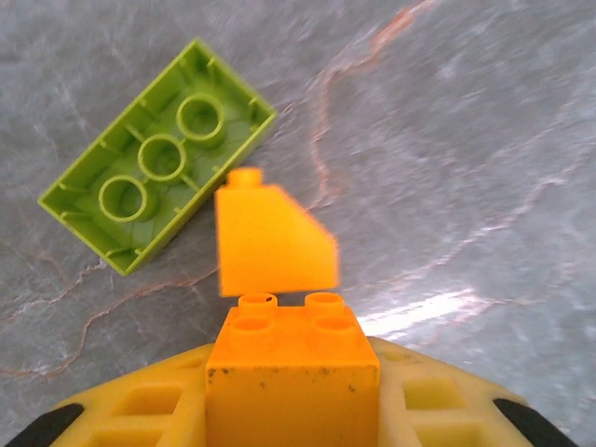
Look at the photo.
Of the lime green long plastic brick near (x=158, y=155) and the orange sloped plastic brick near (x=270, y=242), how many sit further left in the photo than the orange sloped plastic brick near (x=270, y=242): one or none?
Answer: One.
If the two objects switched spots, which would shift left in the camera's view, the lime green long plastic brick near (x=158, y=155) or the orange sloped plastic brick near (x=270, y=242)?
Answer: The orange sloped plastic brick.
Suppose one were moved onto the camera's line of sight to the other, both keeping their distances. Which of the orange sloped plastic brick near (x=270, y=242) or the small orange square plastic brick near (x=293, y=368) would do the blocking?
Answer: The small orange square plastic brick.
Would the lime green long plastic brick near (x=158, y=155) need a longer hook than the small orange square plastic brick near (x=293, y=368) to pull it in to the camera?
Answer: Yes.
